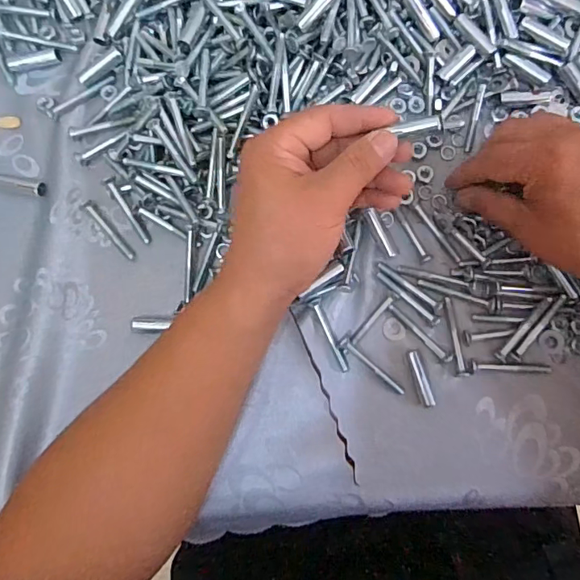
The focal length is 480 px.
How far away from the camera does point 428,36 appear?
34.5cm

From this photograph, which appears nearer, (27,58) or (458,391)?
(458,391)

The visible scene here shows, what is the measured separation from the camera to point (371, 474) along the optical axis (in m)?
0.340

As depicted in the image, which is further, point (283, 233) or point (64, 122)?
point (64, 122)

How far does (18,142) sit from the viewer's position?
39.8cm

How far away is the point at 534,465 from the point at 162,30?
0.424 meters

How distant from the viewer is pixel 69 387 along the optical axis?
1.202ft

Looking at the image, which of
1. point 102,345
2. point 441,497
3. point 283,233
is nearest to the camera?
point 283,233

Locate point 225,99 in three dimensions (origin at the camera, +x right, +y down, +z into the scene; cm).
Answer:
(-4.6, -14.1, 35.5)

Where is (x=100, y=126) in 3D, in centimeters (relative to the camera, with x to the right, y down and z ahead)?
(-14.4, -12.8, 38.3)

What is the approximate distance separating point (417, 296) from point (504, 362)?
0.246 ft

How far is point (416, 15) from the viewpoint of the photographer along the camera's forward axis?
33.9 centimetres

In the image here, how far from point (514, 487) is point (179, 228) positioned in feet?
0.982

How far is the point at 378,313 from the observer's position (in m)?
0.345

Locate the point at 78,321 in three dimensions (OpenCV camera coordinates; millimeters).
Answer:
(-149, 21, 372)

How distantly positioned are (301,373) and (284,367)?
0.013m

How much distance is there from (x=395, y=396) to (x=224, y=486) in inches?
5.19

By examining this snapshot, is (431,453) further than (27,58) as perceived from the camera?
No

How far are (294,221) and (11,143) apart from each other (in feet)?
0.883

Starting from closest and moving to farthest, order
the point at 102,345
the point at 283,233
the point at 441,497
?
1. the point at 283,233
2. the point at 441,497
3. the point at 102,345

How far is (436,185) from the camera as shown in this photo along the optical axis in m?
0.351

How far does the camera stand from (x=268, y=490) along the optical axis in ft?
1.141

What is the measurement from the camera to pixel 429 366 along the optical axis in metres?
0.342
